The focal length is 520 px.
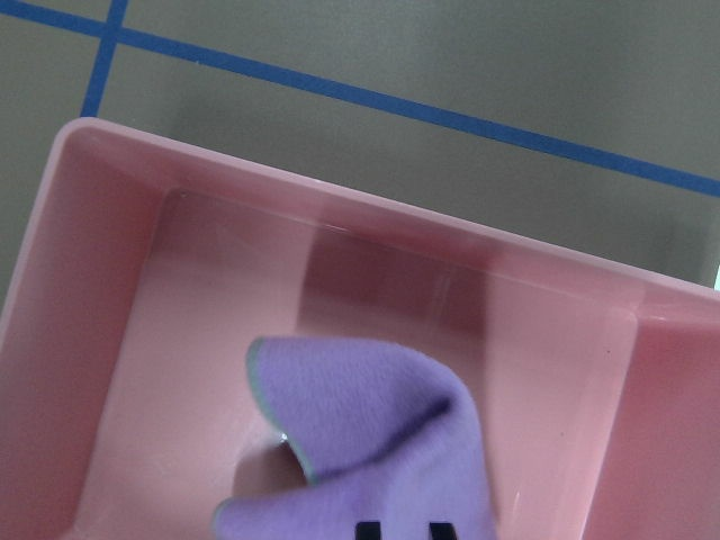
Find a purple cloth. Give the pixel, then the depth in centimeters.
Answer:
[371, 428], 27.8 centimeters

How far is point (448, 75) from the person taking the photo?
0.323 m

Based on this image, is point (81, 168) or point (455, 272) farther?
point (455, 272)

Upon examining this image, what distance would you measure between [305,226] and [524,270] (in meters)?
0.133

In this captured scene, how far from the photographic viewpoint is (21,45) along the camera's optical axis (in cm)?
32.1

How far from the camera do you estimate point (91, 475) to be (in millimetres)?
312

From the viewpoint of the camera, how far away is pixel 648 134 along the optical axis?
324 millimetres

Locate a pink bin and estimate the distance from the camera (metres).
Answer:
(339, 203), 0.240 metres

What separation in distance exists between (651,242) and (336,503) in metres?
0.242

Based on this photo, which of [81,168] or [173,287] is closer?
[81,168]

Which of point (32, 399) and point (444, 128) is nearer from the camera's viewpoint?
point (32, 399)

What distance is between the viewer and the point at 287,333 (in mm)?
315

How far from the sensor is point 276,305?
1.032ft

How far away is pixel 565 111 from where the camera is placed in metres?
0.324

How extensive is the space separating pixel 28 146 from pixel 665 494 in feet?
1.369

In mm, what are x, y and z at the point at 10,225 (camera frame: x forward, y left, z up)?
(317, 215, 26)

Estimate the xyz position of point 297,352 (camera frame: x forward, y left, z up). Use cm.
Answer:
(27.6, 3.4, -4.5)

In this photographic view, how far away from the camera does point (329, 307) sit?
31.5 centimetres

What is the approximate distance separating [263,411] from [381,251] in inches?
4.51
